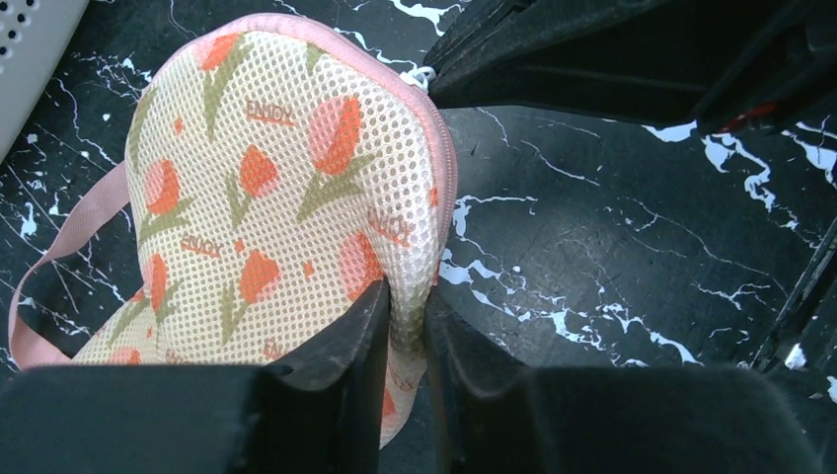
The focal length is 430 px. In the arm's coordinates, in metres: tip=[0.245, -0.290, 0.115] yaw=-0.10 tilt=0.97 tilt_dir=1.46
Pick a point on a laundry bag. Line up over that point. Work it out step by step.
Laundry bag: at (276, 187)
Spot straight below the gripper: (405, 294)
Offset right in the image ~ -0.048 m
Offset up in the image ~ 0.040 m
Image right, in the arm's axes = (cos(yaw), sin(yaw)) = (cos(-0.10), sin(-0.10)) = (0.995, -0.100)
Image up, in the arm's axes = (-sin(yaw), cos(yaw)) = (0.100, 0.995)
Move = offset right * image right + offset up * image up = -0.048 * (0.995, -0.100) + 0.040 * (0.100, 0.995) = (-0.044, 0.045) m
Target = tip + move = (0.245, -0.290) + (-0.044, 0.045) = (0.201, -0.245) m
Distance to move = sqrt((-0.044)**2 + 0.045**2) = 0.063 m
Already lined up (within 0.02 m)? 0.063 >= 0.02, so no
